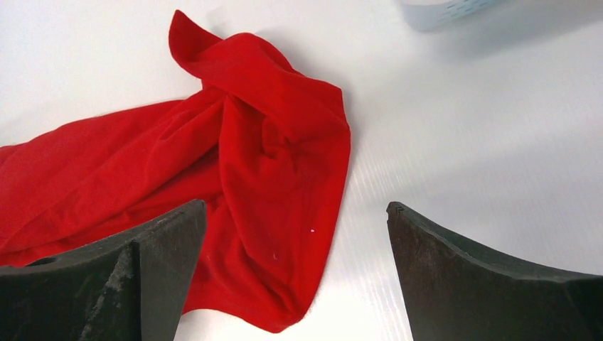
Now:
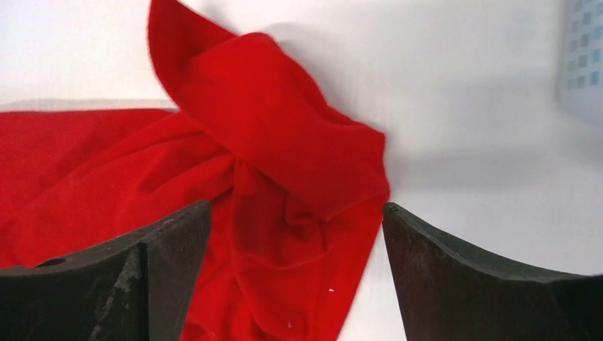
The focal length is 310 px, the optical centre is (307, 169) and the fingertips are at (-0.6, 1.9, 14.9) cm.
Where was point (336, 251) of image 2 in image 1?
[314, 191]
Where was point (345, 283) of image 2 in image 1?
[325, 224]
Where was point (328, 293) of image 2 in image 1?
[310, 234]
